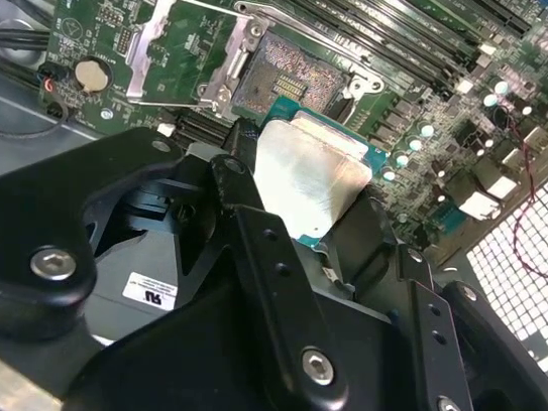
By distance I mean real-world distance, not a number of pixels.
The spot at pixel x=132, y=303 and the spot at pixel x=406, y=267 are 14 cm apart.
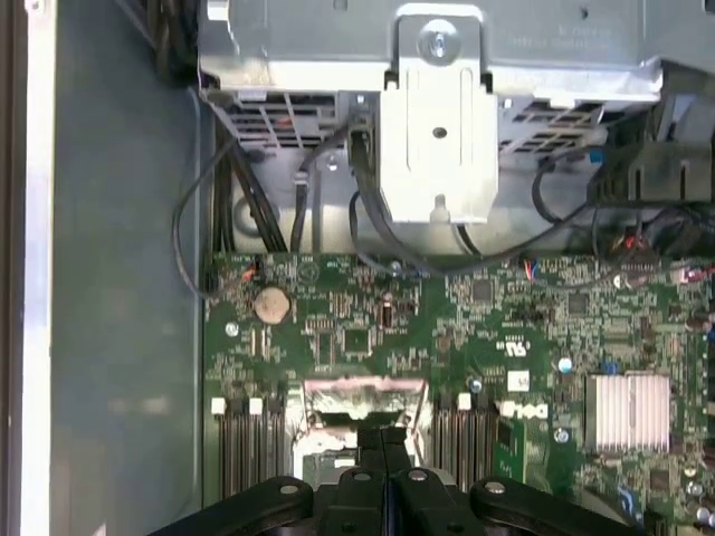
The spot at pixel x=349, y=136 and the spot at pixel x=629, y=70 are 12 cm apart.
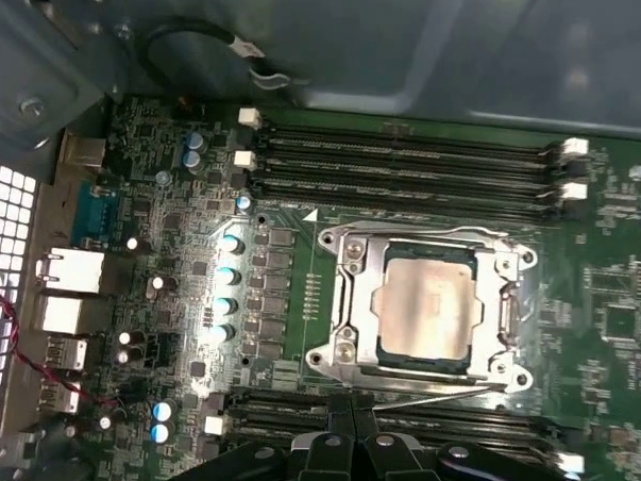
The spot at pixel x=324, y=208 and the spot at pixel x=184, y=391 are 11 cm apart.
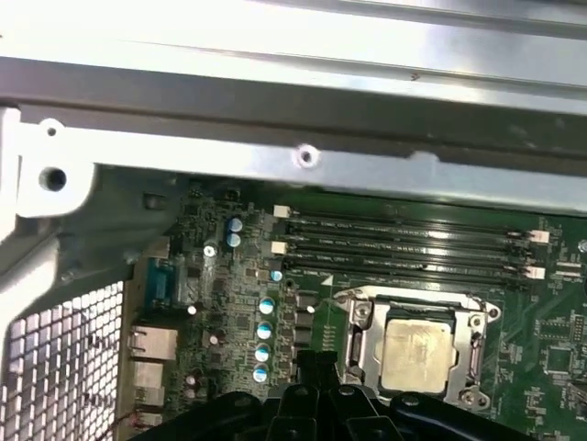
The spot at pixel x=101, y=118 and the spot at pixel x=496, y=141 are 8 cm apart.
